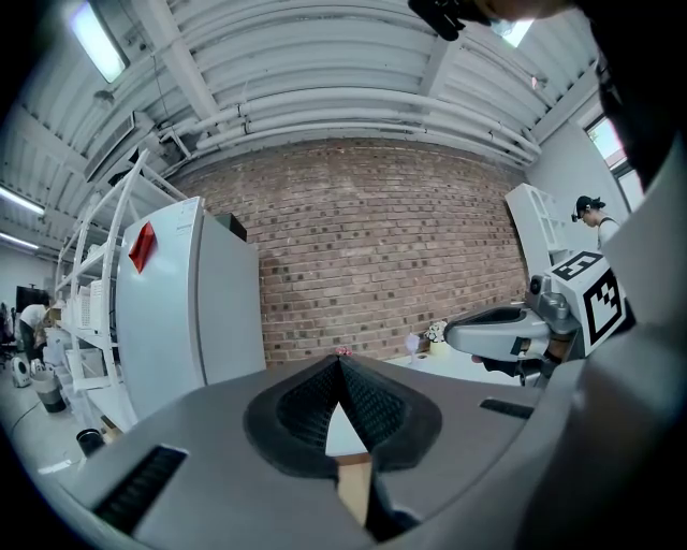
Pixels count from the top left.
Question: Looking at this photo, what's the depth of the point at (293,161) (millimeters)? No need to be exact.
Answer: Approx. 1157 millimetres.

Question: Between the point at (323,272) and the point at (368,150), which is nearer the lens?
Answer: The point at (323,272).

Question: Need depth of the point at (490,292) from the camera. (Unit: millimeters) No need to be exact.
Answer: Approx. 1046 millimetres.

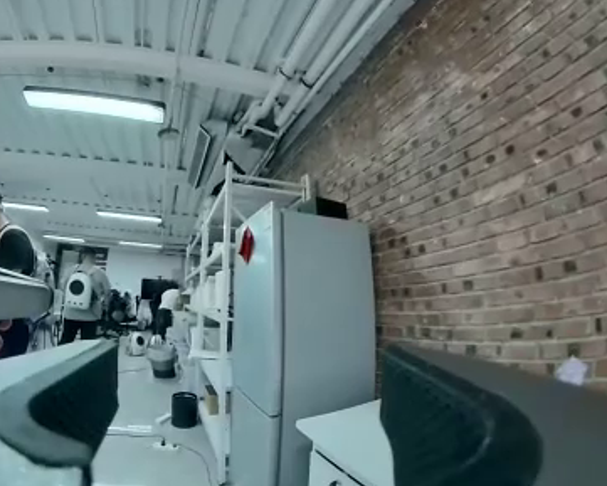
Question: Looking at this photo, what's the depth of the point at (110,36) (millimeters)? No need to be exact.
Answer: Approx. 1171 millimetres.

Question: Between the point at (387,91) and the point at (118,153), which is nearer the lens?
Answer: The point at (387,91).

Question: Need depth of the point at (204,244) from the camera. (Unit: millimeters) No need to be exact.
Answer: Approx. 2287 millimetres.

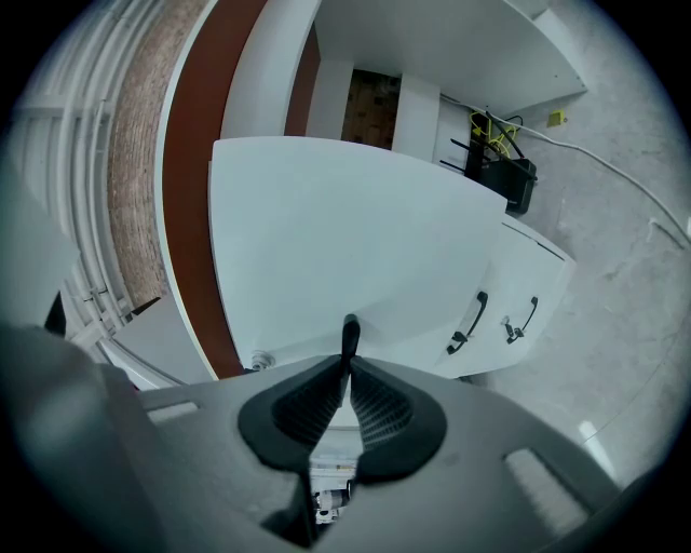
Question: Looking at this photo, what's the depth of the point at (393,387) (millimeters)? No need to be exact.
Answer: Approx. 64 millimetres.

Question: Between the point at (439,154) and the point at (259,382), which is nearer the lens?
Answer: The point at (259,382).

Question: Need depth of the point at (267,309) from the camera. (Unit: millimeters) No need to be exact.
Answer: Approx. 107 millimetres.

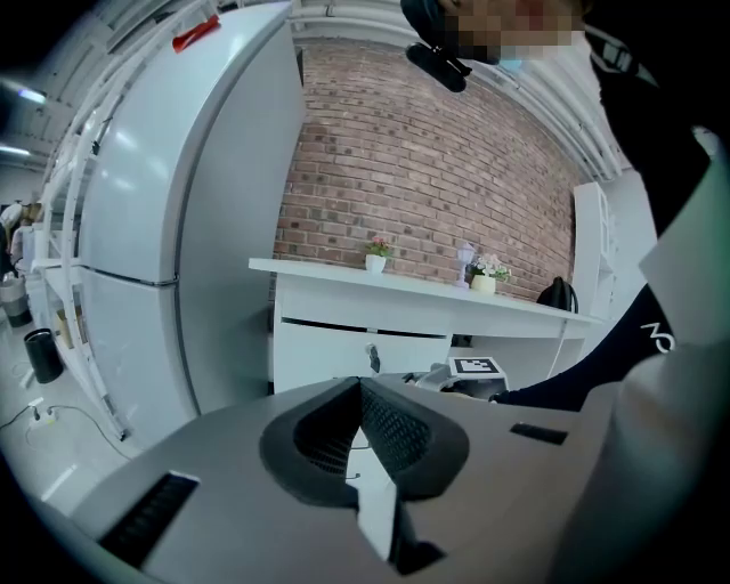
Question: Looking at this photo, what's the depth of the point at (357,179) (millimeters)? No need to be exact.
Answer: Approx. 755 millimetres.

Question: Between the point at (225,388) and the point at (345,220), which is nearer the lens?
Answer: The point at (225,388).

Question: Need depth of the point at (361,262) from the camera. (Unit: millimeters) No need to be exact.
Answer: Approx. 821 millimetres.

